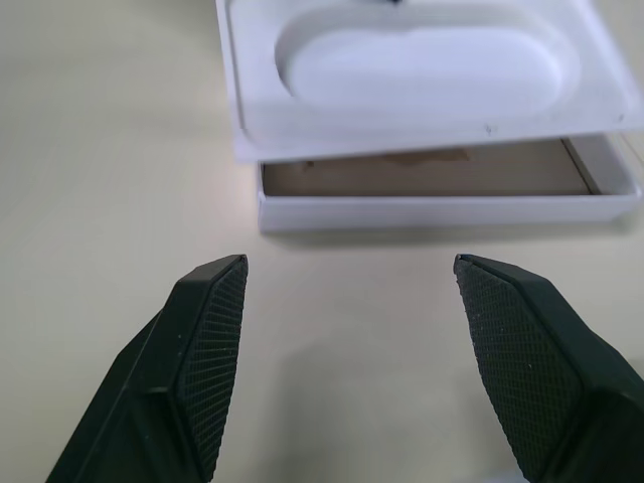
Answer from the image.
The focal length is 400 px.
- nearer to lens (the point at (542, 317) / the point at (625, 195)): the point at (542, 317)
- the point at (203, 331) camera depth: 2.7 inches
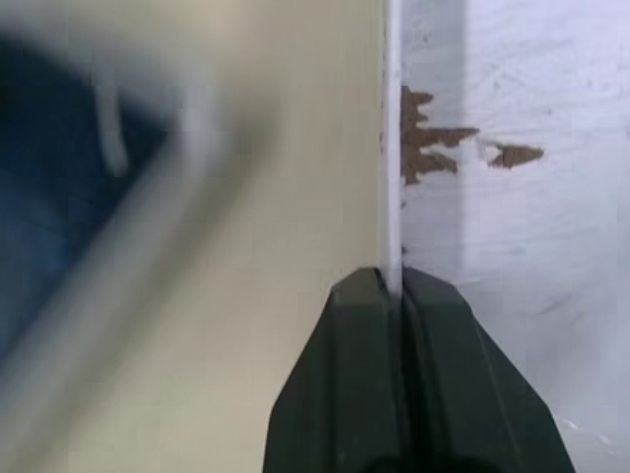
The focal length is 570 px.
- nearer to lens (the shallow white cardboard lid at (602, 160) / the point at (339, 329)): the point at (339, 329)
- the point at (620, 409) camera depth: 4.2 inches
